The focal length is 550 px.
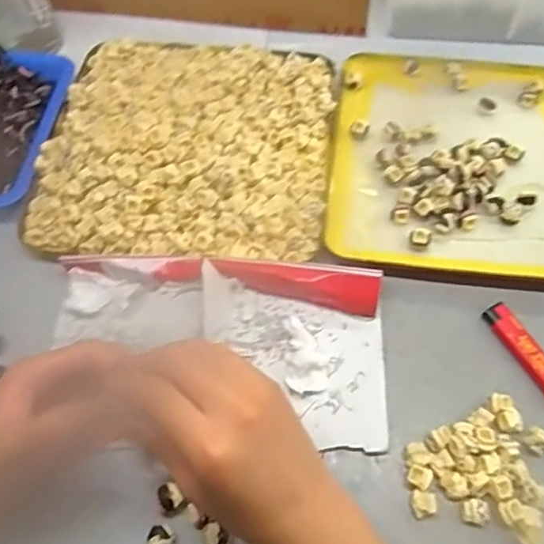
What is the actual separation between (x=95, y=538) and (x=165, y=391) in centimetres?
13.3

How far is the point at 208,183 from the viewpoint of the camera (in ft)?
1.456

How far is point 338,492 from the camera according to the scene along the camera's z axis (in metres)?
0.289

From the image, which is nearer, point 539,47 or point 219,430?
point 219,430

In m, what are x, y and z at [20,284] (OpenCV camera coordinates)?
(-0.190, 0.009, 0.435)

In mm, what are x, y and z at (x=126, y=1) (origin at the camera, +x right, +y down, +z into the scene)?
(-151, -284, 581)

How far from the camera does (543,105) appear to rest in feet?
1.595

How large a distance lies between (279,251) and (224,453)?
0.192m

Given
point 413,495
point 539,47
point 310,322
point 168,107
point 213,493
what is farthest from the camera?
point 539,47

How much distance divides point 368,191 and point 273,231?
97 mm

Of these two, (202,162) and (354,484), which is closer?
(354,484)

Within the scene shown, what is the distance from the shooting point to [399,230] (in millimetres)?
437

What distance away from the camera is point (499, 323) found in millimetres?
390

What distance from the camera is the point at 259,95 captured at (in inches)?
19.62

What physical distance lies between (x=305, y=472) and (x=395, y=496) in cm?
10.3

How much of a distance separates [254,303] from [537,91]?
333 mm

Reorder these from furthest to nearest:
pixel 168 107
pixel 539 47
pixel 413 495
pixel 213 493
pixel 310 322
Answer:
pixel 539 47 → pixel 168 107 → pixel 310 322 → pixel 413 495 → pixel 213 493

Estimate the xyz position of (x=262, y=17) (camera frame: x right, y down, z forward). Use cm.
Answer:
(-0.9, -26.4, 56.3)

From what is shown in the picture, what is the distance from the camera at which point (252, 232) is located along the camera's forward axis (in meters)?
0.427

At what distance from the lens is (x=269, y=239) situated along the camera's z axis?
1.411 ft

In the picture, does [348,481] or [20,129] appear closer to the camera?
[348,481]

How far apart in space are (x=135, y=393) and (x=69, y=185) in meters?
0.229

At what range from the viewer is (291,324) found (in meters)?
0.394
